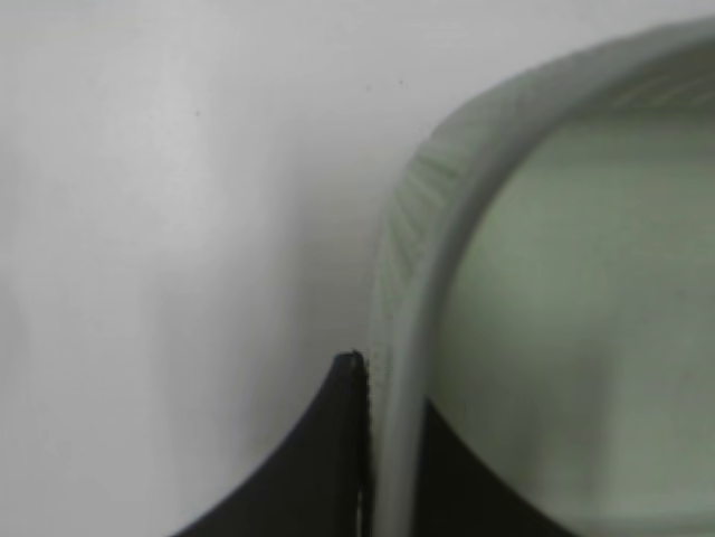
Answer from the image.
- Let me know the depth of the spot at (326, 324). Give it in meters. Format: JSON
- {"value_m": 0.224}
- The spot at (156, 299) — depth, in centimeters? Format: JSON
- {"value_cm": 20.9}
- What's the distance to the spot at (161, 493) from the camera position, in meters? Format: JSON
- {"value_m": 0.224}
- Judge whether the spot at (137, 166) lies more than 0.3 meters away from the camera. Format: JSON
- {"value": false}
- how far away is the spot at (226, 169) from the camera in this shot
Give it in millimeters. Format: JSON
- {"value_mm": 205}
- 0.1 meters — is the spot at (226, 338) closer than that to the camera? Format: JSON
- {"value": false}
